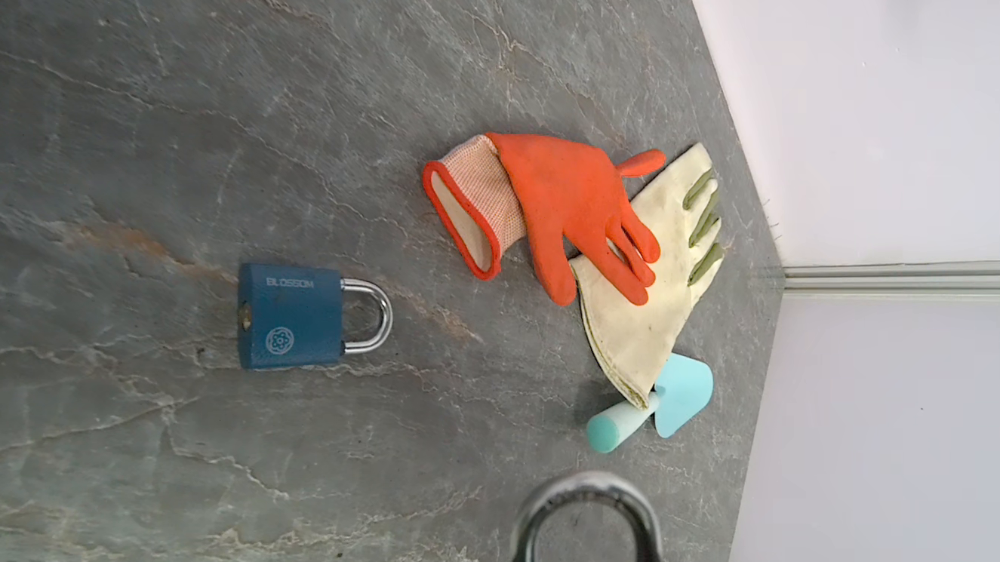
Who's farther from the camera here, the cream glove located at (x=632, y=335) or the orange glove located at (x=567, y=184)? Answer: The cream glove.
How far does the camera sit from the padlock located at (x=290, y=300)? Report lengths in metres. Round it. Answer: 0.20 m.
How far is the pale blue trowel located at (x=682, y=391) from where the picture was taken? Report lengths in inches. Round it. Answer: 19 in.
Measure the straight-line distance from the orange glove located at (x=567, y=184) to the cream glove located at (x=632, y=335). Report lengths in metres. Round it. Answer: 0.15 m.
